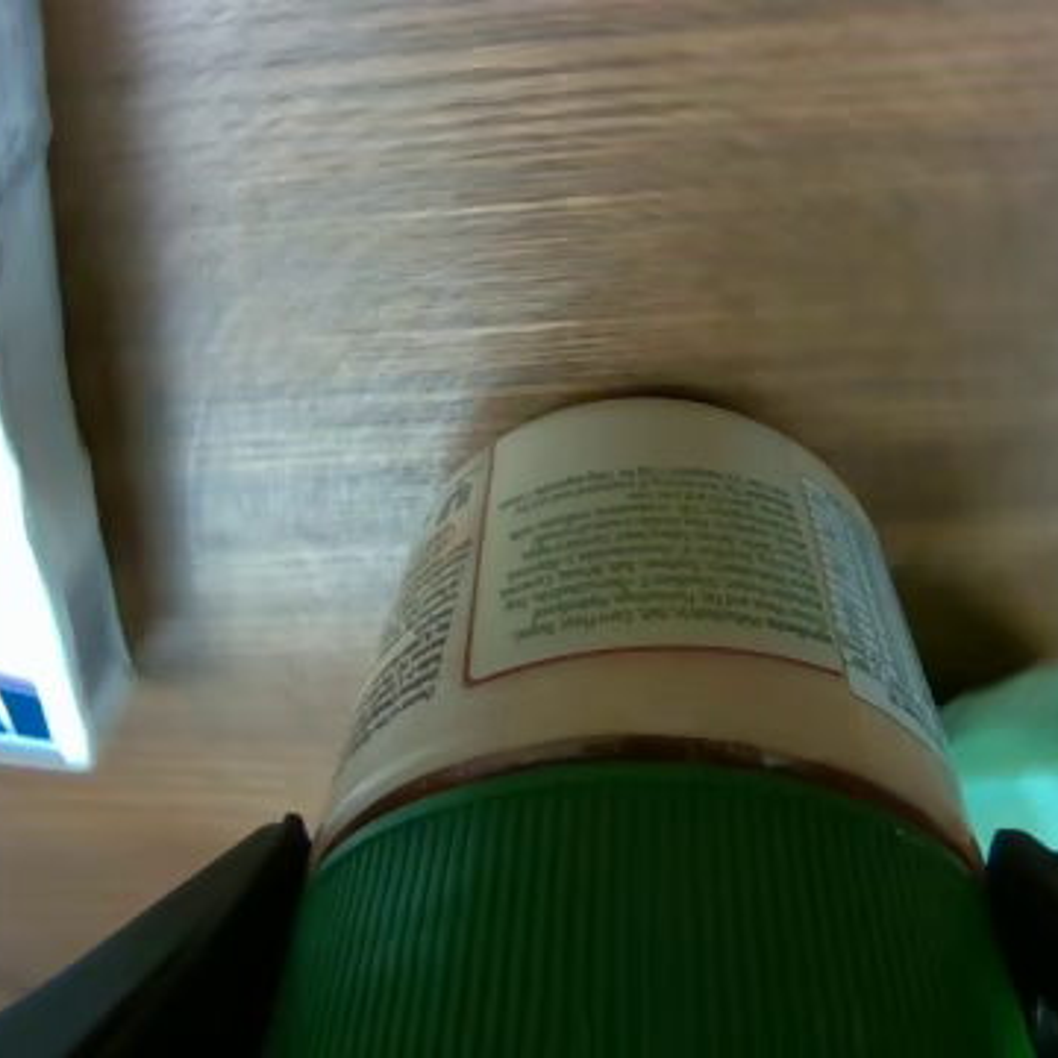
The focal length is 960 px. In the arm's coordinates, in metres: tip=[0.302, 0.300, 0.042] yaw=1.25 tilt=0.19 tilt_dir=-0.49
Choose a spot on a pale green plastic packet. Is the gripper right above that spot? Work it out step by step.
Pale green plastic packet: pixel (1056, 774)
Spot straight below the gripper: (666, 564)
Offset right in the image ≈ 0.051 m
Offset up in the image ≈ -0.014 m
Image right, in the arm's axes = (cos(yaw), sin(yaw)) = (cos(1.25), sin(1.25)) = (0.315, 0.949)
Image up, in the arm's axes = (-sin(yaw), cos(yaw)) = (-0.949, 0.315)
Move = offset right · image right + offset up · image up = 0.051 · (0.315, 0.949) + (-0.014) · (-0.949, 0.315) = (0.029, 0.044) m
Goal = tip + move = (0.302, 0.300) + (0.029, 0.044) = (0.331, 0.344) m
Distance to move = √(0.029² + 0.044²) = 0.053 m
Lined up (within 0.02 m)? 0.053 ≥ 0.02, so no
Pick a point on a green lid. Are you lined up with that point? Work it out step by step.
Green lid: pixel (586, 909)
Spot straight below the gripper: (666, 564)
Offset right in the image ≈ -0.003 m
Offset up in the image ≈ 0.028 m, ignoring height (the point only appears below the landing spot because of the viewpoint)
Image right, in the arm's axes = (cos(yaw), sin(yaw)) = (cos(1.25), sin(1.25)) = (0.315, 0.949)
Image up, in the arm's axes = (-sin(yaw), cos(yaw)) = (-0.949, 0.315)
Move = offset right · image right + offset up · image up = -0.003 · (0.315, 0.949) + 0.028 · (-0.949, 0.315) = (-0.028, 0.006) m
Goal = tip + move = (0.302, 0.300) + (-0.028, 0.006) = (0.274, 0.306) m
Distance to move = √((-0.028)² + 0.006²) = 0.029 m
Lined up (within 0.02 m)? 0.029 ≥ 0.02, so no
